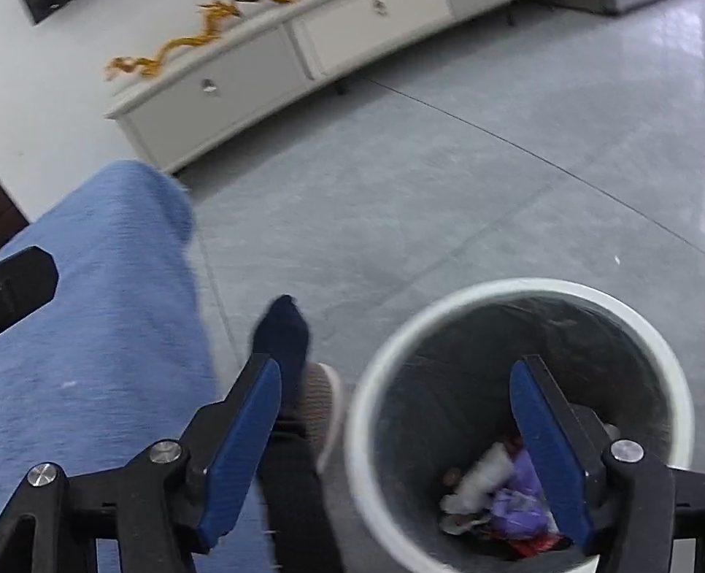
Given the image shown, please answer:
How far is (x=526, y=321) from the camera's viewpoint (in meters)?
0.376

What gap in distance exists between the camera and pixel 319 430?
62.0cm

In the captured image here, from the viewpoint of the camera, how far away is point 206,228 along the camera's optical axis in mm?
1280

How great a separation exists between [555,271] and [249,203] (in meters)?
0.882

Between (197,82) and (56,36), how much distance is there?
0.633 m

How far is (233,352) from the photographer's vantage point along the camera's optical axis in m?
0.914

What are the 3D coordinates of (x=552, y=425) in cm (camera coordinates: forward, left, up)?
(8.6, -4.2, -3.0)

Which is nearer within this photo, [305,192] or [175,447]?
[175,447]

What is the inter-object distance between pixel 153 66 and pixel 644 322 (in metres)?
1.535

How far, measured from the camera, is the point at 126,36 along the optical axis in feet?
4.214

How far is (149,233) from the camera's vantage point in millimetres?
413

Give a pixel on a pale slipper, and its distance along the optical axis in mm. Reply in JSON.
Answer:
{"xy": [322, 401], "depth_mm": 638}

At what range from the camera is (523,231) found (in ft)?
2.772

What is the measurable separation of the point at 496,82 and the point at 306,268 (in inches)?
34.30

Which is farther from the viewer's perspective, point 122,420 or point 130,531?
point 122,420

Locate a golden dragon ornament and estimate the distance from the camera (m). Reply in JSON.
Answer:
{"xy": [217, 29], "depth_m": 1.322}

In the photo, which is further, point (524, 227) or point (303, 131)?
point (303, 131)

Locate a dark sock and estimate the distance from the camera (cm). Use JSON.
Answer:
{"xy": [279, 328], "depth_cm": 59.3}

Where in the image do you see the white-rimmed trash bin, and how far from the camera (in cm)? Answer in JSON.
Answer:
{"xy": [363, 441], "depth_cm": 33.1}

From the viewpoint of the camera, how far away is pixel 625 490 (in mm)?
64

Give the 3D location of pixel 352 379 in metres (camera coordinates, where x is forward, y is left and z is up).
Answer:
(0.769, 0.001, -0.161)

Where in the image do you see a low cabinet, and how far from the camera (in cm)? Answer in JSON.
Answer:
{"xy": [330, 40], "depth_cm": 135.8}
